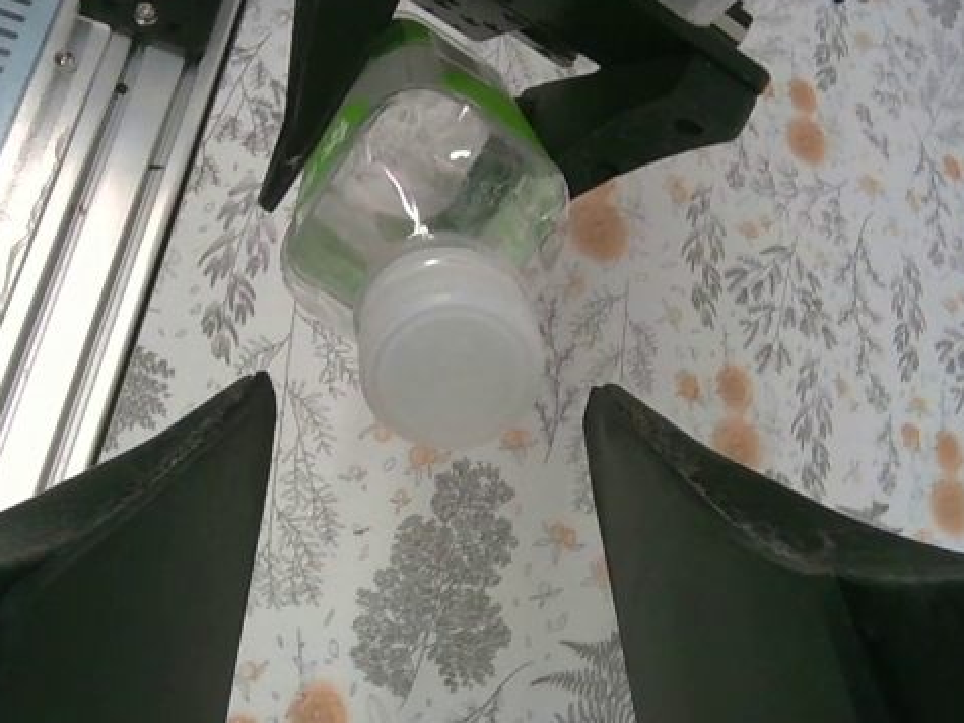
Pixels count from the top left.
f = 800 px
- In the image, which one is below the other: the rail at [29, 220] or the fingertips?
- In the image, the fingertips are below the rail at [29, 220].
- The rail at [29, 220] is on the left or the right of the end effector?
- Left.
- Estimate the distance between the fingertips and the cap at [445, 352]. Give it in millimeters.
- Close to 16 mm.
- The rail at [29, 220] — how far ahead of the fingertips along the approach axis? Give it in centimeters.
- Roughly 21.0 cm.
